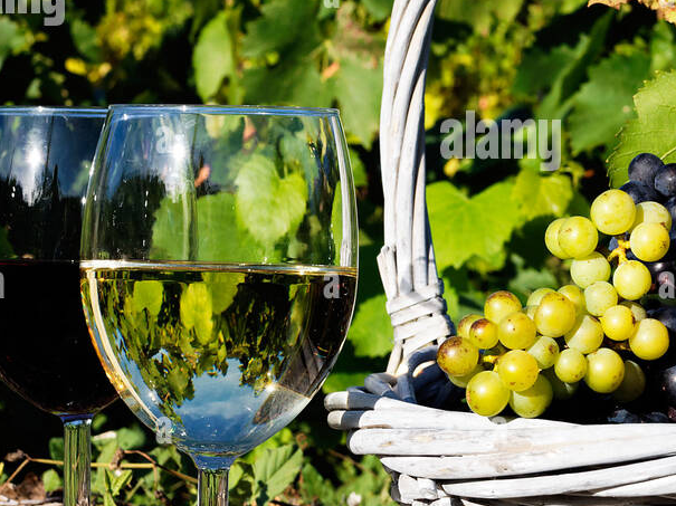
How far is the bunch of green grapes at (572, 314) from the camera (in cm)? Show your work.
Endpoints: (663, 207), (474, 411)
Physical span ≈ 8.4 cm
Span in the image = √((663 − 474)² + (411 − 207)²) = 278 px
Focal length ≈ 1890 px
Depth = focal length × physical span ÷ span in the image = 1890 × 8.4 ÷ 278 = 57.1 cm
